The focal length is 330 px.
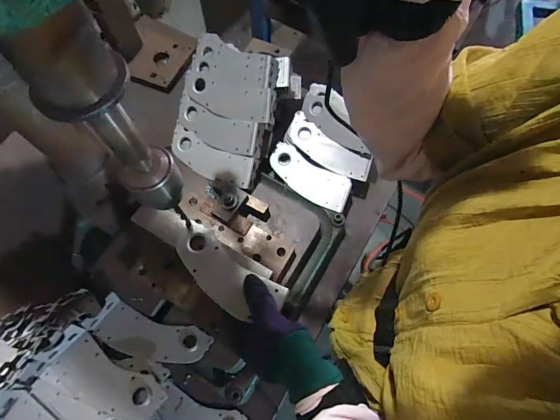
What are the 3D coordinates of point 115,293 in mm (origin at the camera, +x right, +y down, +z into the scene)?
(-265, 135, 540)

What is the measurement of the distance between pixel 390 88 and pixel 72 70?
218 mm

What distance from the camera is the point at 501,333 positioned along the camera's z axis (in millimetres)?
198

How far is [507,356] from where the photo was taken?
0.627 ft

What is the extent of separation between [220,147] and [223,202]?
12.4 centimetres

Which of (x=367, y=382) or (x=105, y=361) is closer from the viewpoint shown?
(x=367, y=382)

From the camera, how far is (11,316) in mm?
558

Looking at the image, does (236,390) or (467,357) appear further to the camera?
(236,390)

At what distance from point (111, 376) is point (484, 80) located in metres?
0.56

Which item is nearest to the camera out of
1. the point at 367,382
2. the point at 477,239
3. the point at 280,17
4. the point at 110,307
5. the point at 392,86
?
the point at 477,239

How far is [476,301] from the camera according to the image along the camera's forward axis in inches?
8.62

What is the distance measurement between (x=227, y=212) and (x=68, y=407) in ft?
1.13

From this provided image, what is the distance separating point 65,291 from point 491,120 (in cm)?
65.3

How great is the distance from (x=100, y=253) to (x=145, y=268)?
0.11 m

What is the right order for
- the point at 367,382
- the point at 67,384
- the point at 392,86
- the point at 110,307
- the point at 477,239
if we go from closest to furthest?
the point at 477,239
the point at 392,86
the point at 367,382
the point at 67,384
the point at 110,307

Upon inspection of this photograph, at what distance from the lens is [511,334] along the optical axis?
19.3 cm

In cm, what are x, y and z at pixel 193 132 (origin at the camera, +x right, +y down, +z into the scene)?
(-16.7, -15.0, 64.4)

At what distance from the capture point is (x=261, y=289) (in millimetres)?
412

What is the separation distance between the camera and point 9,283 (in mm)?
599

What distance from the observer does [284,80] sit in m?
0.65

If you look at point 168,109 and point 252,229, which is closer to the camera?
point 252,229

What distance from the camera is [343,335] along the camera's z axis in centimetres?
44.0

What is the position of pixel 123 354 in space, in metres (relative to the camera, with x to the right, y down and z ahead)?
(-0.234, 0.216, 0.501)
